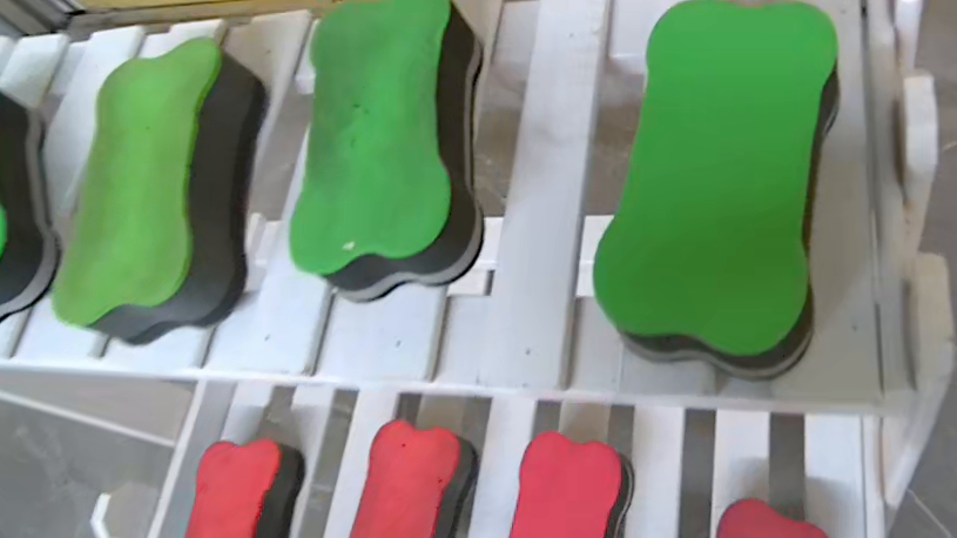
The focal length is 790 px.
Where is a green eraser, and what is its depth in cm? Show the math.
Location: (703, 249)
Edges: (695, 349), (732, 4)
Size in pixels = √((732 - 695)² + (349 - 4)²) = 347 px
Actual size ≈ 7.0 cm
Distance = focal length × actual size / size in pixels = 790 × 7.0 / 347 = 15.9 cm
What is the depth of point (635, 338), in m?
0.150
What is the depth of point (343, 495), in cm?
32.1
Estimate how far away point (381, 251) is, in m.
0.166
